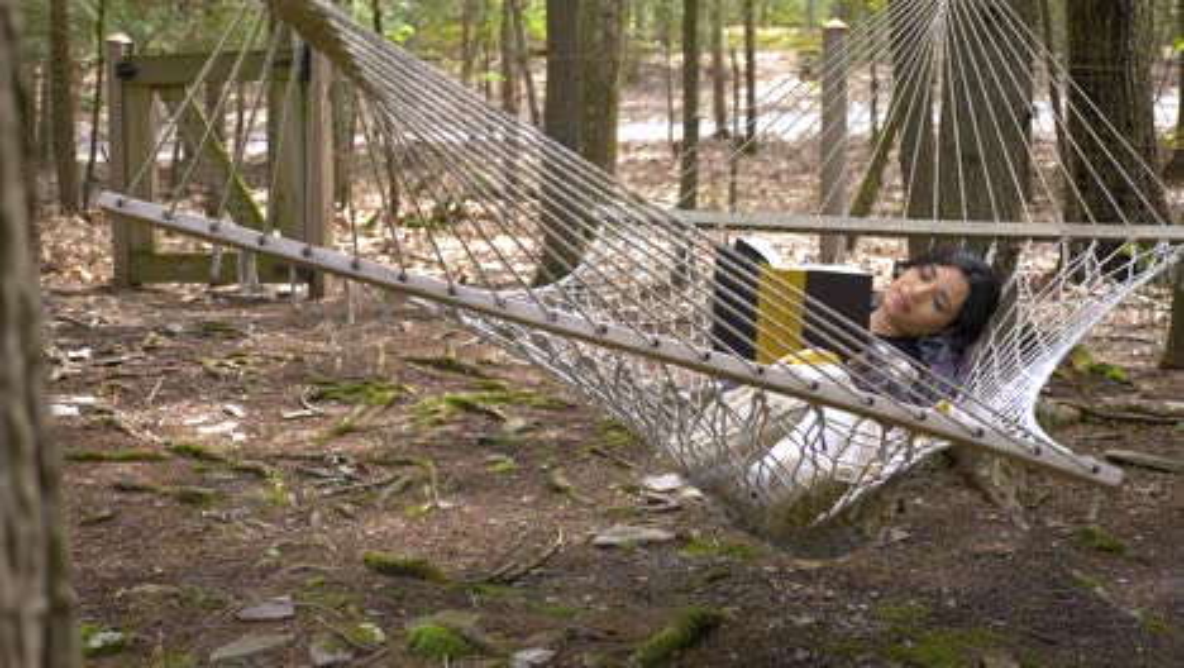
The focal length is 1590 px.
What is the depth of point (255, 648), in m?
2.457
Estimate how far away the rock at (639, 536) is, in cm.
309.9
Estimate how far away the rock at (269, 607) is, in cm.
261.9
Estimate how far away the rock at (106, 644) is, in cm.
245.3
